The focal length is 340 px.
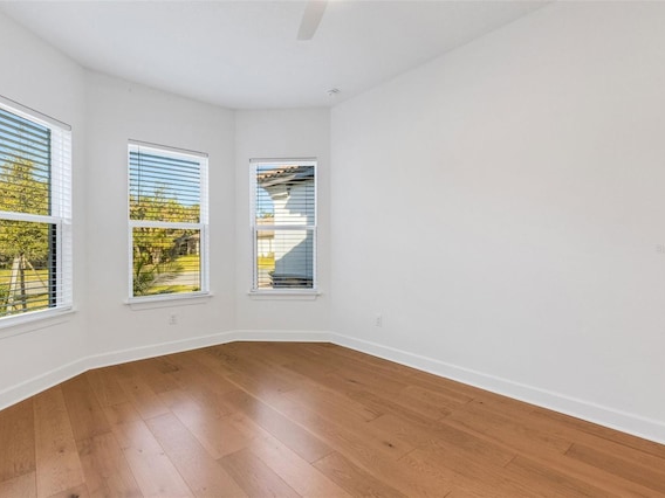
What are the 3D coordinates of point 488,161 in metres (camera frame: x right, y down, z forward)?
(1.25, -0.70, 2.80)

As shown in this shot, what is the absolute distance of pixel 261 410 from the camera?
240 centimetres

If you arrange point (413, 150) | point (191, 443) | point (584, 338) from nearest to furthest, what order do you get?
1. point (191, 443)
2. point (584, 338)
3. point (413, 150)

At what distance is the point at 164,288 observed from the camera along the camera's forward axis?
3724 mm

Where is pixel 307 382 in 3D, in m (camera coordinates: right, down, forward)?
(-0.22, 1.13, 2.91)

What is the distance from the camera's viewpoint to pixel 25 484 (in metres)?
1.63

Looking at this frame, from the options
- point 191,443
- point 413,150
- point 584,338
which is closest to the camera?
point 191,443

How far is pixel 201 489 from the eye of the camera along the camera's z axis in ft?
5.28

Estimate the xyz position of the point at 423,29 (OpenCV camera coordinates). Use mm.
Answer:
(697, -1696, 2677)

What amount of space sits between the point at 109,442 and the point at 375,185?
3035mm

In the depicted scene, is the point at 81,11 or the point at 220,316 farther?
the point at 220,316

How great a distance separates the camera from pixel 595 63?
2274mm

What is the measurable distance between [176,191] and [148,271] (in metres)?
0.93

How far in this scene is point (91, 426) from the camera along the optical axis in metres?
2.17

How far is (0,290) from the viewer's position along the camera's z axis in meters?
2.48

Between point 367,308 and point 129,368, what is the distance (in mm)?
2419

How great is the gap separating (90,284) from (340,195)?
271cm

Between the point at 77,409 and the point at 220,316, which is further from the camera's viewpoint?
the point at 220,316

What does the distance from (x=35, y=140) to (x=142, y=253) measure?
1307 millimetres

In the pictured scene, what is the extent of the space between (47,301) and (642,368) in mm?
4376

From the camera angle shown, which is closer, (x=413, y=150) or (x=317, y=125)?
(x=413, y=150)

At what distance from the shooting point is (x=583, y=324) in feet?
7.70

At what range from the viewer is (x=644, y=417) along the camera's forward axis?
2133mm
